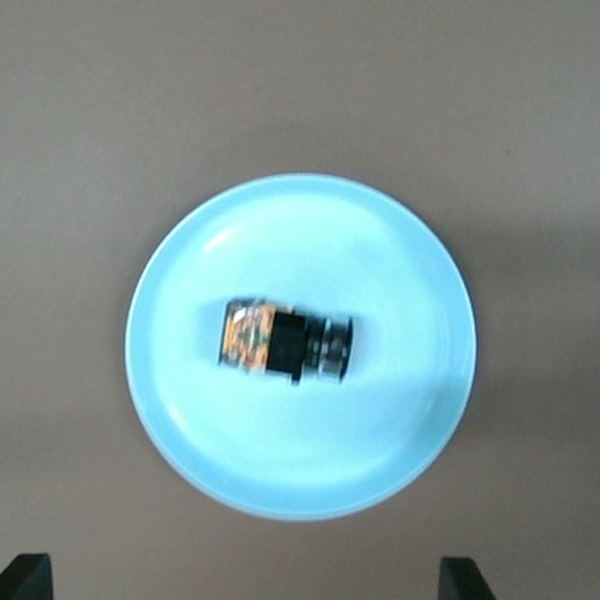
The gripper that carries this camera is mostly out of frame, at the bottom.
Question: Is the switch near [285, 343] positioned less than 0.25 m from the arm's fingertips? Reply YES or NO.
Answer: YES

